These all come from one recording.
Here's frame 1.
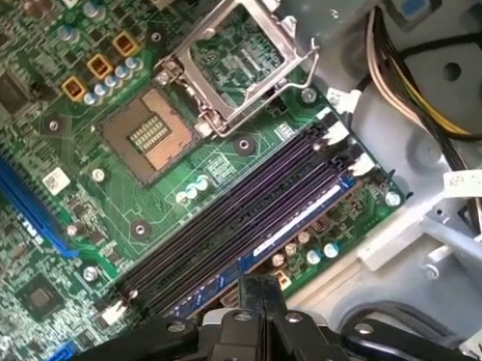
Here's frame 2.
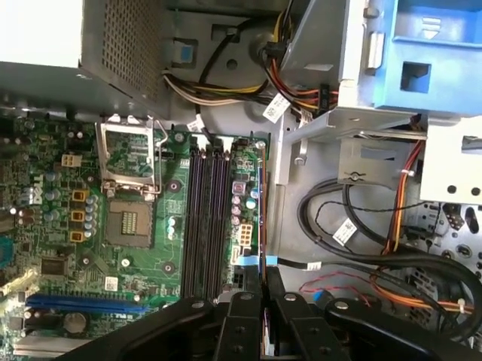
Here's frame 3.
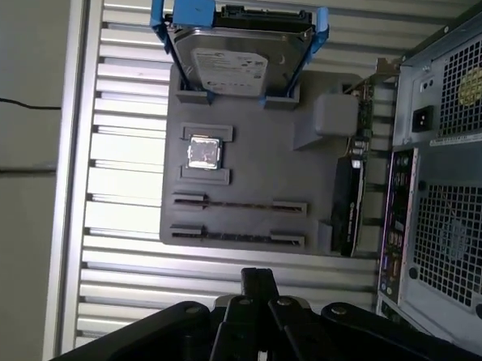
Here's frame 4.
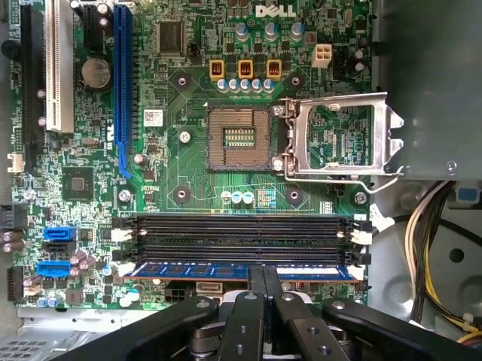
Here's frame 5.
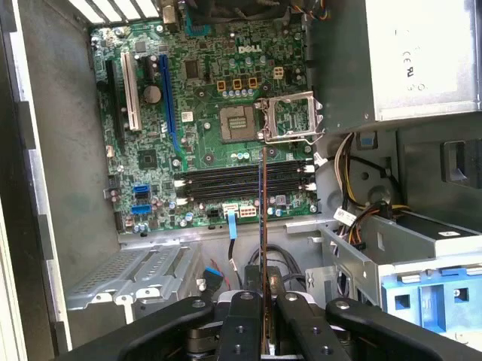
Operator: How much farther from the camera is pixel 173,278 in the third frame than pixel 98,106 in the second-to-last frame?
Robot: 16.5 cm
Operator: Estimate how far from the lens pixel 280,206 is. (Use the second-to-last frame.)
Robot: 19.8 cm
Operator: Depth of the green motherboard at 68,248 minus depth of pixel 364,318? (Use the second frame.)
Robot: 17.2 cm
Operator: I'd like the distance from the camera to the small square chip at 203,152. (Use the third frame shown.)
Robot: 34.6 cm
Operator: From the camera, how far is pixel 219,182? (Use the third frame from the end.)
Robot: 35.0 cm
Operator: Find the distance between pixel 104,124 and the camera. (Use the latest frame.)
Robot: 34.7 cm
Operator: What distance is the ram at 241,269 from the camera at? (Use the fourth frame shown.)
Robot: 18.9 cm
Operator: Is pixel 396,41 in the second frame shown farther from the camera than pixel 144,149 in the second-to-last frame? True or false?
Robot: False
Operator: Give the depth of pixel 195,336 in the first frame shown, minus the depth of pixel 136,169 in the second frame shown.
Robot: -15.6 cm
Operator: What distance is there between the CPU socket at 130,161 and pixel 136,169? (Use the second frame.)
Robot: 0.9 cm
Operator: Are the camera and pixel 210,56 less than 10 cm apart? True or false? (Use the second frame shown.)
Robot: False
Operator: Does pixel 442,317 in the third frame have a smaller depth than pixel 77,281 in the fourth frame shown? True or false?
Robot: False
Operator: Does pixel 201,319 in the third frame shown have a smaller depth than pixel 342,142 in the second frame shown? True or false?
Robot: True
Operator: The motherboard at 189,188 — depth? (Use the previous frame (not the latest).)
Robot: 20.0 cm
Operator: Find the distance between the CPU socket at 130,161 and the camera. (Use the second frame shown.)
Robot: 26.4 cm
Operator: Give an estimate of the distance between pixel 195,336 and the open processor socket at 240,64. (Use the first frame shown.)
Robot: 15.1 cm
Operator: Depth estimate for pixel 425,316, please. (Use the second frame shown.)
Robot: 25.8 cm
